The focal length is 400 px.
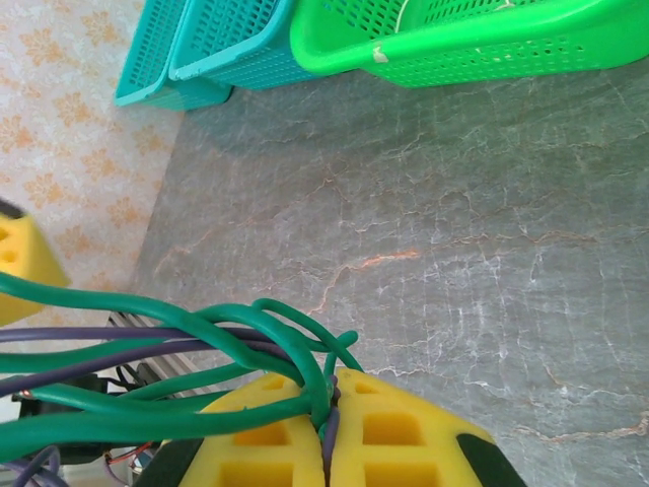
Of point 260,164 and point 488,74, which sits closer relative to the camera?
point 488,74

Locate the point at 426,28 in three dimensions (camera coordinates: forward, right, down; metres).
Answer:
(0.201, 0.050, -0.108)

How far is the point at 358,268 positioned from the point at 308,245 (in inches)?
2.75

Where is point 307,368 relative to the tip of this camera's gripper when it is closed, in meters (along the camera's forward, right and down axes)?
(-0.018, -0.004, -0.011)

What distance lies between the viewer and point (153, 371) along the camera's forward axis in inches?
21.49

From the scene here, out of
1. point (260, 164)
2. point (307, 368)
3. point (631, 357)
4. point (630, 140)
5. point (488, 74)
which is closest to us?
point (307, 368)

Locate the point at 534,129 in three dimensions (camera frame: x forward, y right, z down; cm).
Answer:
(24.9, 13.1, -7.0)

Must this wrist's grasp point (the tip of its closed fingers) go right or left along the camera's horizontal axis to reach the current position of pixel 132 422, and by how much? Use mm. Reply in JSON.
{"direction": "left", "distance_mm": 28}

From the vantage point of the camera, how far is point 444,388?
9.85 inches

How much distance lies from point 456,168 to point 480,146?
21 mm

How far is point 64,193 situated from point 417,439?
75.5cm

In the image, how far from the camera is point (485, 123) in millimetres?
276

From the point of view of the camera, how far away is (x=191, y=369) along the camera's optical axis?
1.560 ft

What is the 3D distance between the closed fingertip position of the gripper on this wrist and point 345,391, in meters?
0.016

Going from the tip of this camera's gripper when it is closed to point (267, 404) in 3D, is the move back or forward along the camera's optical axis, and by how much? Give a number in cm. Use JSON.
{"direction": "back", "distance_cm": 2.3}

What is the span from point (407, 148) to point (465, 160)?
56mm

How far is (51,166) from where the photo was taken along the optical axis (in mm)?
640

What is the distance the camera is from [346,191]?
0.360 m

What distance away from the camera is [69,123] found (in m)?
0.646

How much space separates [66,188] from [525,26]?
0.719 meters

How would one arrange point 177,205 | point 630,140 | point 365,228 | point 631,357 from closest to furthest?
point 631,357, point 630,140, point 365,228, point 177,205

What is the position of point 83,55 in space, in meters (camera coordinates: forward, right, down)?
(0.645, -0.403, -0.304)

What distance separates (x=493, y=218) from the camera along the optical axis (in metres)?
0.255

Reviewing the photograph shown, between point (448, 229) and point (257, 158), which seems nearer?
point (448, 229)

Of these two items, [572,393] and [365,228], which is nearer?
[572,393]

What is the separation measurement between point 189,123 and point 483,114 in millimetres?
550

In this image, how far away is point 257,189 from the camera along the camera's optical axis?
1.544 ft
